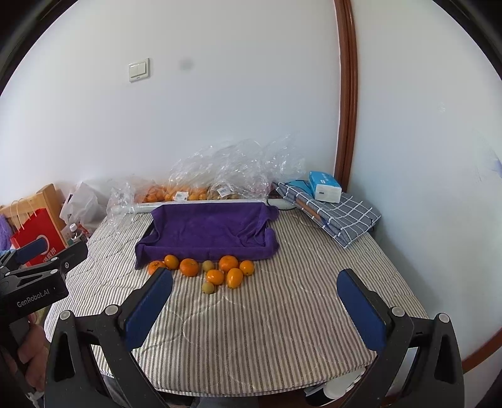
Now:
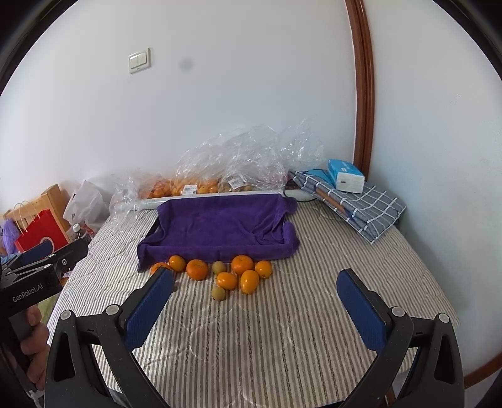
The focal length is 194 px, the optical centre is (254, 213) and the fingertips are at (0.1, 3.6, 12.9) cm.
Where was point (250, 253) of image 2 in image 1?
[236, 254]
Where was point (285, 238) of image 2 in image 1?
[266, 242]
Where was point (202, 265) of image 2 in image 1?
[194, 264]
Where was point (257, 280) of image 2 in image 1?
[241, 277]
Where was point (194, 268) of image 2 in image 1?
[187, 266]
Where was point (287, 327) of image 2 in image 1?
[267, 316]
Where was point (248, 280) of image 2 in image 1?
[233, 276]
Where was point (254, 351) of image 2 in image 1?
[239, 336]
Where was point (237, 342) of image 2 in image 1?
[224, 329]
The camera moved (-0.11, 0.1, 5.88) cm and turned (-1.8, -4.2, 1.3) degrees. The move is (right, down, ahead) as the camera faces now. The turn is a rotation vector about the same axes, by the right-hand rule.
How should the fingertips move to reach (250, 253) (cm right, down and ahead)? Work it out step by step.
Match in image 1: (236, 254)
Lens distortion: small
With the camera's turn undone = (236, 254) rotated by (1.8, 4.2, -1.3) degrees = (251, 248)
Disparity in y = 248 - 253 = -5 px, too small to triangulate
Depth by eye ~ 36.3 cm
Right of the camera ~ -0.7 cm
Down from the camera ~ 7.7 cm
From the fingertips = (right, down, depth) - fingertips = (-0.7, 7.7, 36.3) - (0.1, 3.6, 12.9) = (-0.8, 4.1, 23.4) cm
Would closing now pinch that exact spot? no
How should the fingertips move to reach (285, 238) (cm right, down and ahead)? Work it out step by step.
Match in image 1: (266, 242)
Lens distortion: small
With the camera's turn undone = (266, 242) rotated by (1.8, 4.2, -1.3) degrees = (281, 236)
Disparity in x = 281 - 285 = -4 px, too small to triangulate
Depth by eye ~ 39.1 cm
Right of the camera ~ 6.4 cm
Down from the camera ~ 5.2 cm
From the fingertips = (right, down, depth) - fingertips = (6.4, 5.2, 39.1) - (0.1, 3.6, 12.9) = (6.3, 1.6, 26.2) cm
Would closing now pinch that exact spot? no
